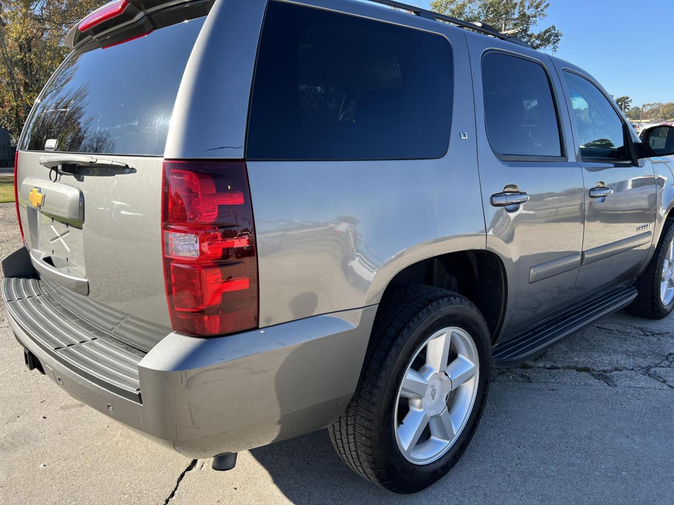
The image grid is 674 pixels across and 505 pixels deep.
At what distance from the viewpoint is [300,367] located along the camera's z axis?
1750 mm

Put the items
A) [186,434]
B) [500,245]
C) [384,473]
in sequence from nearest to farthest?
1. [186,434]
2. [384,473]
3. [500,245]

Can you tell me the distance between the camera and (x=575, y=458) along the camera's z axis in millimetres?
2516

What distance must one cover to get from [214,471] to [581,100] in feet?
10.1

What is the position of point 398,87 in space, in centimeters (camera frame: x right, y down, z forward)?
(26, -69, 219)

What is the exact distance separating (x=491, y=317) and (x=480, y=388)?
400 mm

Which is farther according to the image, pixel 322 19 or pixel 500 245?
pixel 500 245

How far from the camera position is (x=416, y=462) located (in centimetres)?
225

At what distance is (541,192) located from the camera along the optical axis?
8.82 ft

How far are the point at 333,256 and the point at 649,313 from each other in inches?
147

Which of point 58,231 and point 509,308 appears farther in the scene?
point 509,308

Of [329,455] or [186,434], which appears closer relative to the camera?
[186,434]

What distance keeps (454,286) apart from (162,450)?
168cm

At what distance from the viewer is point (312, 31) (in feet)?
6.15

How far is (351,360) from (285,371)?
287 mm

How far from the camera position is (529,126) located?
2.87 m

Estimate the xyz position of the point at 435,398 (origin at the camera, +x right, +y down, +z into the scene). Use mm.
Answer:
(433, 641, 2309)

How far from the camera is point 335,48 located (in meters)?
1.98

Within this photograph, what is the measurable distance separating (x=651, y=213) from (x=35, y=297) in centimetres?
400

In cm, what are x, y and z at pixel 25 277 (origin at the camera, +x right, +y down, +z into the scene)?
(-162, 13, 273)

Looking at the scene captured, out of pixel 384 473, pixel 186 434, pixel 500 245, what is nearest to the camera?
pixel 186 434

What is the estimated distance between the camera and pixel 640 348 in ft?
12.7

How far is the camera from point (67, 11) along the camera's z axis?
21297 millimetres
